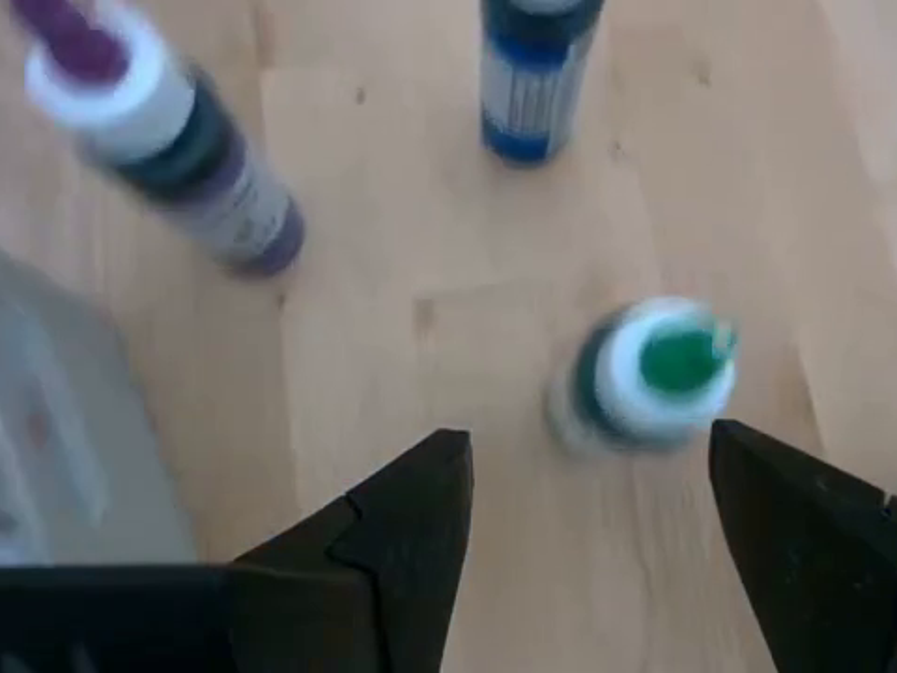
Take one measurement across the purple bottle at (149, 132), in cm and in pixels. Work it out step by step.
Physical span ≈ 3.1 cm
Endpoints: (110, 172), (204, 78)
Span in pixels = √((204 - 110)² + (172 - 78)²) = 133 px
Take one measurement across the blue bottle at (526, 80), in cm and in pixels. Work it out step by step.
Physical span ≈ 3.0 cm
Endpoints: (483, 80), (580, 82)
Span in pixels = √((580 - 483)² + (82 - 80)²) = 97 px
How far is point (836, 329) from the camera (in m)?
0.22
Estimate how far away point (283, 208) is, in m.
0.20
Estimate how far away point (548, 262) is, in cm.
22.1
